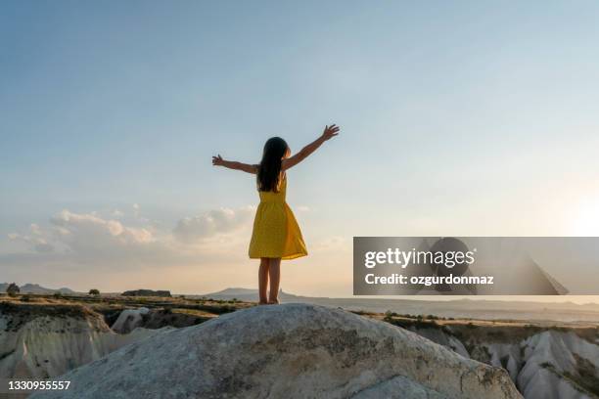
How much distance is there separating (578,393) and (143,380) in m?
46.4

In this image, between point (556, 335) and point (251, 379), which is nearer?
point (251, 379)

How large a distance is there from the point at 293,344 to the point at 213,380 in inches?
35.8

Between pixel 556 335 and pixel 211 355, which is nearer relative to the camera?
pixel 211 355

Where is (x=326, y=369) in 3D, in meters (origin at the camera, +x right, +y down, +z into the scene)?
(0.27, 1.67, 6.18)

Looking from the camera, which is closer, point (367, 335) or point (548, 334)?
point (367, 335)

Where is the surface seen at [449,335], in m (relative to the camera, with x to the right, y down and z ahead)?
(12.12, 11.02, 50.59)

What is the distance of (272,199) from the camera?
8.95m

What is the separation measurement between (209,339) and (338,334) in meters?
1.30

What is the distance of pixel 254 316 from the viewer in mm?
6445

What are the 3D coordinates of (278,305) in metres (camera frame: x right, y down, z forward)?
(-0.23, 1.15, 6.78)

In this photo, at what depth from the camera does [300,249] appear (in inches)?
350

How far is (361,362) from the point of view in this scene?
632cm

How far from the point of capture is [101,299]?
74.9 meters

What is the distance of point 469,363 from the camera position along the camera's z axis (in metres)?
7.14

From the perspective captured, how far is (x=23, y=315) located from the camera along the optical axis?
140 feet

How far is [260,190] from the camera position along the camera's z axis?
29.5 ft

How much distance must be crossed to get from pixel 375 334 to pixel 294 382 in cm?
108

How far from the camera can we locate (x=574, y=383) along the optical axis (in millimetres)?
45688

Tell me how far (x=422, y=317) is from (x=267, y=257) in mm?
54574

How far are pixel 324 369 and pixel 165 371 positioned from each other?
5.04 feet
